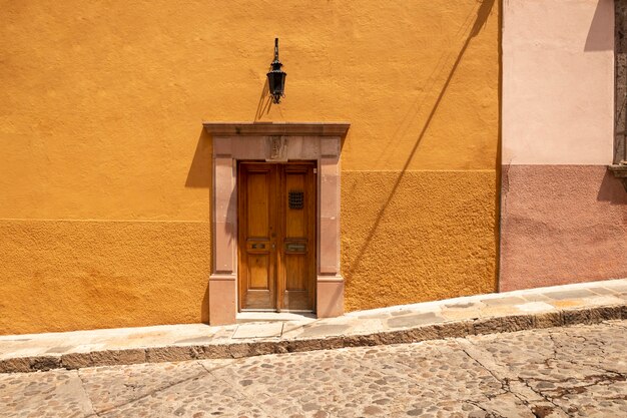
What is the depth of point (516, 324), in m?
5.344
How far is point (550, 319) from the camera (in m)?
5.355
